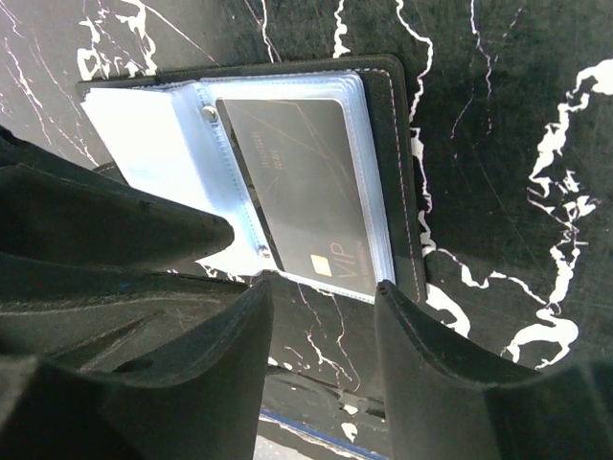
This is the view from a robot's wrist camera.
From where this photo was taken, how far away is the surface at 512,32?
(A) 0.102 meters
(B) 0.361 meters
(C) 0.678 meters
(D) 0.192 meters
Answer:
A
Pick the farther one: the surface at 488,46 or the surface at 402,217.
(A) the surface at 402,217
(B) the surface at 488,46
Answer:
A
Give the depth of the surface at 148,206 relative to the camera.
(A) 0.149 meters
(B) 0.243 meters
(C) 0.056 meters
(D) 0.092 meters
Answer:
A
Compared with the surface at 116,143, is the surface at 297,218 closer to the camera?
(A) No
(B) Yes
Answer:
B
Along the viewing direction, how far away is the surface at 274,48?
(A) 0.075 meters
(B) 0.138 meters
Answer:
B
